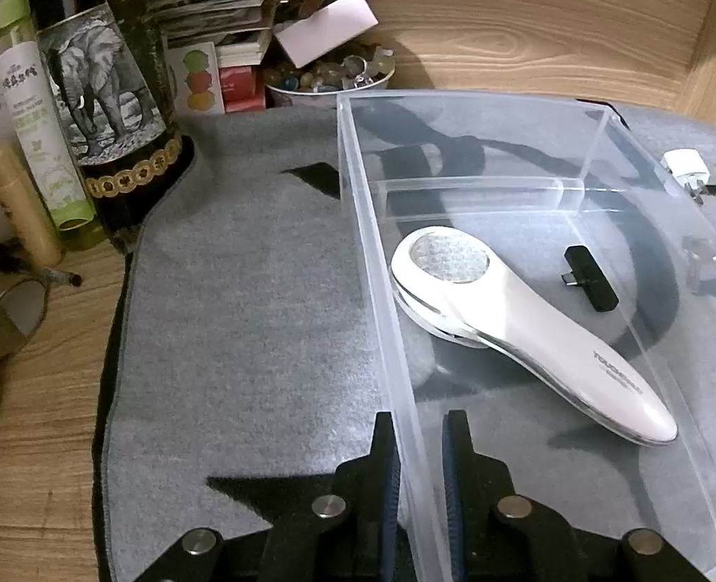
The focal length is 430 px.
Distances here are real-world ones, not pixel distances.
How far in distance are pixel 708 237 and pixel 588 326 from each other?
80 millimetres

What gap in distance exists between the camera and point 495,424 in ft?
0.544

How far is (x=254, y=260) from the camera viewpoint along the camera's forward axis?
0.754ft

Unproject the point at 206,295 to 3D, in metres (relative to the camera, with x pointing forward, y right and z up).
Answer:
(0.216, -0.081, -0.002)

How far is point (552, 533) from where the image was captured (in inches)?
2.38

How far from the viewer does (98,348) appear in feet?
0.689

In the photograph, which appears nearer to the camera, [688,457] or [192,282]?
[688,457]

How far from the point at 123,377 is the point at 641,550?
21.6 cm

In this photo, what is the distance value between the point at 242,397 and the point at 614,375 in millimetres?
160

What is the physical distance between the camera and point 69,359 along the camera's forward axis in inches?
8.13

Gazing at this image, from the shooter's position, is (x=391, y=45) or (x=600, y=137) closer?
(x=600, y=137)

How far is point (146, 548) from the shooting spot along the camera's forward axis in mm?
134

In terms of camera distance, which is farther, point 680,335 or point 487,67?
point 487,67

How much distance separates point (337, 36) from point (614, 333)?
282 mm

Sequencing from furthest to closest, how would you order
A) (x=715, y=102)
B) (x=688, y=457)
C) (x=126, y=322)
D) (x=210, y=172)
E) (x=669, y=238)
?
(x=715, y=102) → (x=210, y=172) → (x=126, y=322) → (x=669, y=238) → (x=688, y=457)

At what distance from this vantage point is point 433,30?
356 millimetres

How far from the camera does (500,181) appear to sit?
23.8 centimetres

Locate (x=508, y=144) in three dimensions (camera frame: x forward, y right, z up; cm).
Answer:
(21.9, 8.2, 8.4)

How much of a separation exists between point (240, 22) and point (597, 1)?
37.2cm

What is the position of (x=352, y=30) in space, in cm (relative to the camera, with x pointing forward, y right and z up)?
(28.2, -1.2, 20.0)

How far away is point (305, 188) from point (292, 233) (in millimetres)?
41

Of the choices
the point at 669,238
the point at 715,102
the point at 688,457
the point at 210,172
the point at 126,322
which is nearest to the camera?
the point at 688,457

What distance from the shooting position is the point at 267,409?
6.89 inches
